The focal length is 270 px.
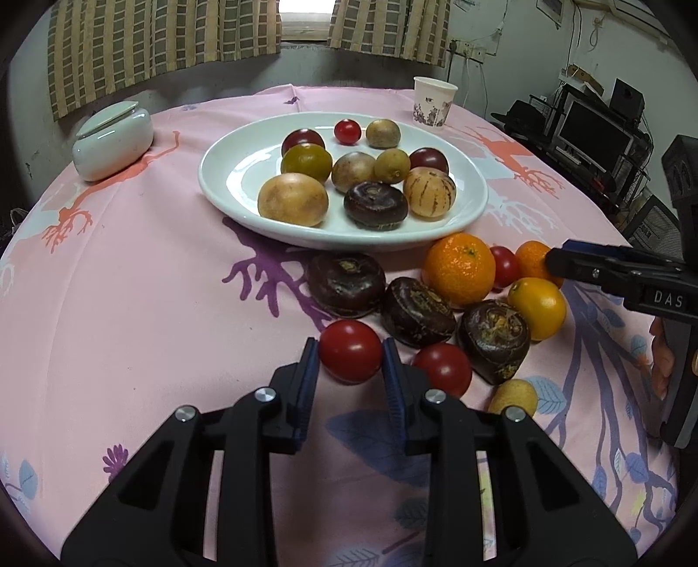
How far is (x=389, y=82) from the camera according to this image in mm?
881

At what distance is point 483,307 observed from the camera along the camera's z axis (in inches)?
5.15

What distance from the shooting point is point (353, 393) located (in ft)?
0.393

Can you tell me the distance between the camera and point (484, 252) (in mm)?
143

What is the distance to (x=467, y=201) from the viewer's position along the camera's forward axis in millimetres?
201

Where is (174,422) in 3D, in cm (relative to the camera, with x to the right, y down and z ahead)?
(-5.1, 4.3, 5.8)

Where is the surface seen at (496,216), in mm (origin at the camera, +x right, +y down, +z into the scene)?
(144, -60, 231)

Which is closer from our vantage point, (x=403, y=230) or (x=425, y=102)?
(x=403, y=230)

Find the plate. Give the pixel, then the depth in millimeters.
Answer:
[227, 175], 207 millimeters

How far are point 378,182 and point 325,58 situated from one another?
3.044 feet

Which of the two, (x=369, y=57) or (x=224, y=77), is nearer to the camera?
(x=224, y=77)

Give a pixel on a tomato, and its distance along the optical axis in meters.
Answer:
(350, 356), 0.110 meters

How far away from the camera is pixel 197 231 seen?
17.4 centimetres

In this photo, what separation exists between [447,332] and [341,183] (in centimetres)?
13.7

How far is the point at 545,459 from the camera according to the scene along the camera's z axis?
45 mm

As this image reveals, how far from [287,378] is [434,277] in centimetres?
9.6

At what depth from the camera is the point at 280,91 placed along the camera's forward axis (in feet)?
1.481

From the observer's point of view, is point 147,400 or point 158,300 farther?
point 158,300

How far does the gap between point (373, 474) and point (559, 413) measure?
4.67 inches
